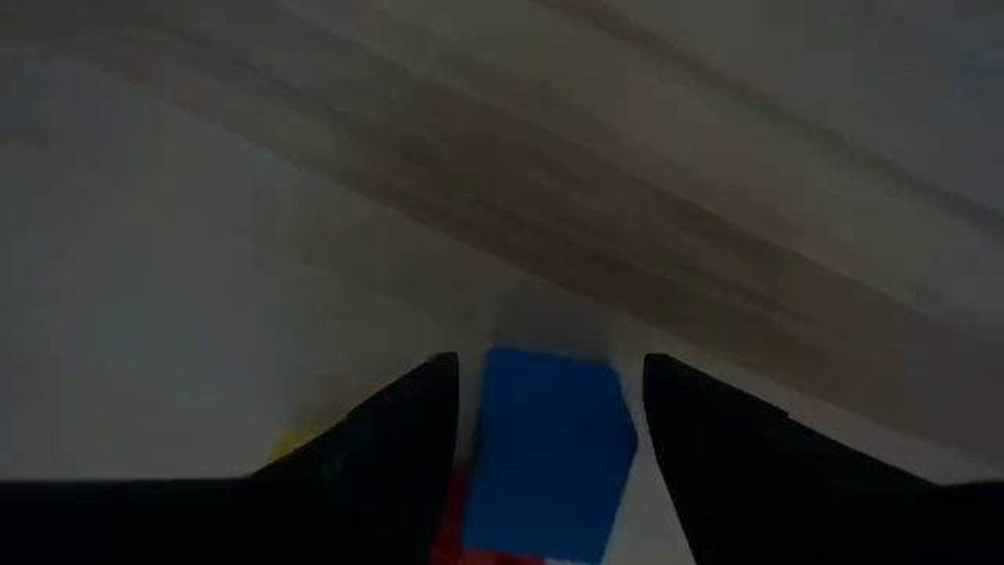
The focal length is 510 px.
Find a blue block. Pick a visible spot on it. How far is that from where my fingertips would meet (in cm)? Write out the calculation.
Where the fingertips would meet: pixel (557, 371), depth ≈ 10.9 cm
Blue block: pixel (540, 455), depth ≈ 9.3 cm
Forward = object depth - fingertip depth = 9.3 - 10.9 = -1.6 cm
Right of the fingertips ≈ -0.5 cm
Down from the fingertips ≈ 1.3 cm
Total distance = √(forward² + right² + down²) = √((-1.6)² + (-0.5)² + 1.3²) = 2.1 cm
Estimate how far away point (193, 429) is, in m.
0.13
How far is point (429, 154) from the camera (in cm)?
10.3
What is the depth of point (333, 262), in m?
0.11
